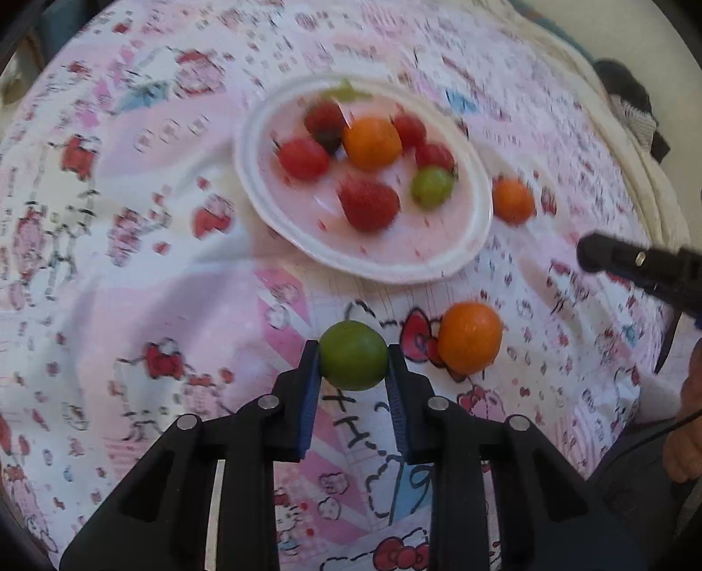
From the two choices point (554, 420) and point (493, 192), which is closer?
point (554, 420)

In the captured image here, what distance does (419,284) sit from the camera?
0.176 metres

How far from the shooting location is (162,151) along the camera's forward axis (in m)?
0.140

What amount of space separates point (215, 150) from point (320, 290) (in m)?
0.119

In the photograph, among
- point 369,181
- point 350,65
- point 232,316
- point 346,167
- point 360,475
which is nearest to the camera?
point 360,475

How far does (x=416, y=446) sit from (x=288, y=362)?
3.56 inches

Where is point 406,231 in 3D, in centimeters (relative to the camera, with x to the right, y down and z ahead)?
(4.0, -3.9, 19.0)

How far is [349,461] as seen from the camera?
11.8cm

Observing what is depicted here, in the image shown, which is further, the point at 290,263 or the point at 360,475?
the point at 290,263

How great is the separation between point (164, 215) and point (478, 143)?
0.886 ft

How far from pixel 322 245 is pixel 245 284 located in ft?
0.157

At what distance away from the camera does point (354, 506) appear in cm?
10.4

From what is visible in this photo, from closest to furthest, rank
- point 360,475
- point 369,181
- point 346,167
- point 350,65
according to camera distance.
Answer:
1. point 360,475
2. point 369,181
3. point 346,167
4. point 350,65

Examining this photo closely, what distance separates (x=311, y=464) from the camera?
11.7 centimetres

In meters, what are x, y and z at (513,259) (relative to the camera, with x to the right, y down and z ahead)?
(0.141, -0.022, 0.207)

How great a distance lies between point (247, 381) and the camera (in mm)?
128

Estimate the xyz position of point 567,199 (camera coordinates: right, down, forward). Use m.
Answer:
(0.257, -0.101, 0.236)

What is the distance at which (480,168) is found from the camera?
20.4cm

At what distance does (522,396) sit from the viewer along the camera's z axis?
0.512 ft

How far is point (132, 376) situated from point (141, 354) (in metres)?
0.014

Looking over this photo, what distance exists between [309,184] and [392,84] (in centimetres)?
13.9

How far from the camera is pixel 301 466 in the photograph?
117mm

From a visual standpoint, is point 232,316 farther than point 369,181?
No
